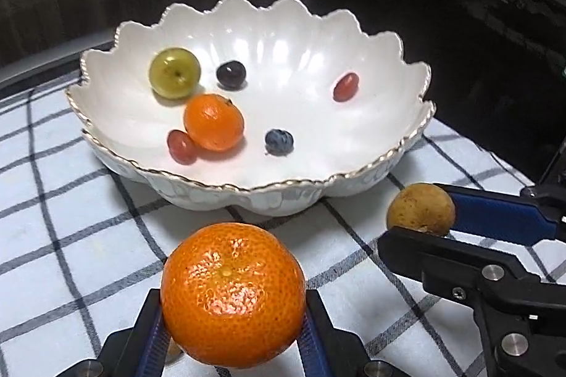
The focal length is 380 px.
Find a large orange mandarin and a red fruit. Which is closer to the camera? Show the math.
Large orange mandarin: at (231, 283), depth ~ 9.9 cm
Red fruit: at (180, 144), depth ~ 27.9 cm
Comparison: 9.9 < 27.9
Answer: large orange mandarin
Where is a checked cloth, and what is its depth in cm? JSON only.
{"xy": [2, 252], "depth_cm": 23.7}
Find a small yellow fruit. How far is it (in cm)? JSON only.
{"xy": [423, 208], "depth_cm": 12.6}
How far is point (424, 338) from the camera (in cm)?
19.2
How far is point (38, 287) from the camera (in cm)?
22.0
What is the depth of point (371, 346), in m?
0.193
